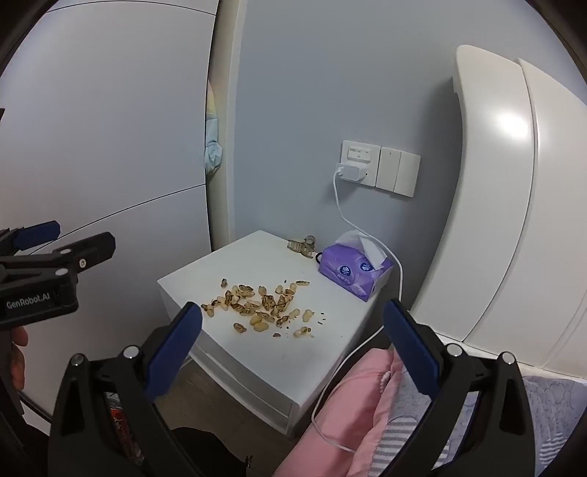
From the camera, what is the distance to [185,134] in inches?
19.94

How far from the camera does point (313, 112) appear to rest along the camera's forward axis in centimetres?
45.3

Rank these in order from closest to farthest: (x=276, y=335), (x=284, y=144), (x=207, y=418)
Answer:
1. (x=276, y=335)
2. (x=284, y=144)
3. (x=207, y=418)

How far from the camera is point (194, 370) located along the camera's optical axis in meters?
0.740

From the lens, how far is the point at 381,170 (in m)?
0.417

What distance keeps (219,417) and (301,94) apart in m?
1.021

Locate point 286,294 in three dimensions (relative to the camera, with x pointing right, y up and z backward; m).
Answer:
(-0.009, -0.100, -0.427)

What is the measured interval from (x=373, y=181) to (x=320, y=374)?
37.8 cm

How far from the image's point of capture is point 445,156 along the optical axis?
33.6 cm

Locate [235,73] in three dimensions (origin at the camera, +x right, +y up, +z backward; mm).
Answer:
(-160, 485, -495)

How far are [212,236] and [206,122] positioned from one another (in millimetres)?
400

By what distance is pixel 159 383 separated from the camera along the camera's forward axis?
0.198ft

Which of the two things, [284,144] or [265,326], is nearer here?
[265,326]

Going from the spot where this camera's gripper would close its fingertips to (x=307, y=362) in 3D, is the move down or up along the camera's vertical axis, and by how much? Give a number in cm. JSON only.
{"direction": "down", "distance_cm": 14.3}

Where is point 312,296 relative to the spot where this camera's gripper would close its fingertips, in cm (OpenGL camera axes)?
(4.1, -6.9, -30.6)

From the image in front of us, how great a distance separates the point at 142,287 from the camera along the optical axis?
1.761 ft

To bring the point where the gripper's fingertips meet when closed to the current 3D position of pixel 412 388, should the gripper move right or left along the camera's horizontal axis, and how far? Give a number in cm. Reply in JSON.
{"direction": "right", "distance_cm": 16.3}

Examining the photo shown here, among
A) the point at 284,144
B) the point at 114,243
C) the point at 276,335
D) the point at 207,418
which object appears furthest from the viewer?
the point at 207,418

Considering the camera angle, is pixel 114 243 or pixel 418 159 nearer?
pixel 114 243

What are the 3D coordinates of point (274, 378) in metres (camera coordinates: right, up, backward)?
(-0.024, -0.191, -0.275)

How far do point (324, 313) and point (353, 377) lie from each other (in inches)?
5.19

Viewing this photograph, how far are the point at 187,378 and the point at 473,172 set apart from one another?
40.72 inches

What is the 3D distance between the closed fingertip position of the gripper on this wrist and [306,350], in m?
0.235

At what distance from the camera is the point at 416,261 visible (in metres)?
0.442

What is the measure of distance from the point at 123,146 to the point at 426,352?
595 millimetres

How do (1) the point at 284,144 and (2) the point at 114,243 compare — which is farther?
(1) the point at 284,144

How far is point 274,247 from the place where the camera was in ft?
1.937
